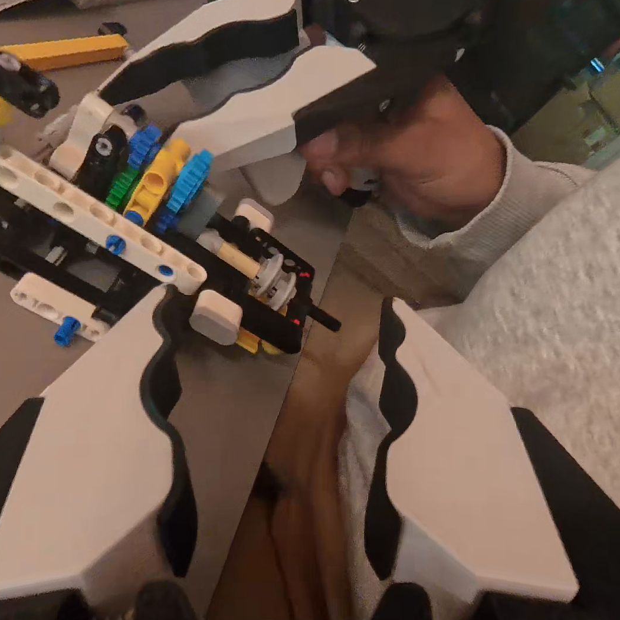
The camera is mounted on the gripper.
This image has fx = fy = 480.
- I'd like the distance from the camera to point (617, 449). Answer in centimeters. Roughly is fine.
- 17 centimeters.
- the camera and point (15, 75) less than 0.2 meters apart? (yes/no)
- Yes.
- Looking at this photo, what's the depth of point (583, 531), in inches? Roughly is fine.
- 3 inches.
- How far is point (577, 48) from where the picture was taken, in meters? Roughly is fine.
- 2.00 meters.
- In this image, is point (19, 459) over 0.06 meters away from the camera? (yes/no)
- Yes.
